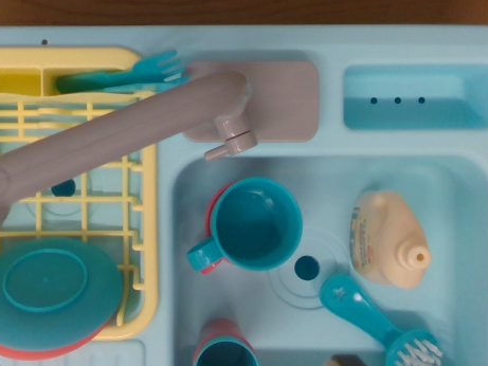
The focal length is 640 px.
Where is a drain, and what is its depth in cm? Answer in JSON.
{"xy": [308, 267], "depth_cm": 47.1}
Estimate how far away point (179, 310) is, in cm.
45.2
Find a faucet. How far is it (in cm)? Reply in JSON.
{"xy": [76, 161], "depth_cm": 22.4}
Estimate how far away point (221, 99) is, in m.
0.254
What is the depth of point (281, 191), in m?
0.413
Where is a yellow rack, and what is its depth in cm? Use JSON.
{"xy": [151, 208], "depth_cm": 40.1}
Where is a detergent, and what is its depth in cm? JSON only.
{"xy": [389, 239], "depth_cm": 38.9}
